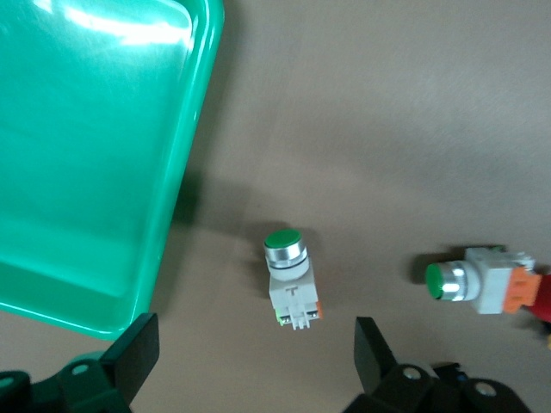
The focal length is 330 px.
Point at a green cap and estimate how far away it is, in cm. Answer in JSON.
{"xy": [433, 275], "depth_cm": 23.5}
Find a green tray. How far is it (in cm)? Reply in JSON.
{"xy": [104, 77], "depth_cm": 20.2}
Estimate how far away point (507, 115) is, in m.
0.206
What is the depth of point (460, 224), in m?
0.234
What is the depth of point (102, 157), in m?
0.220
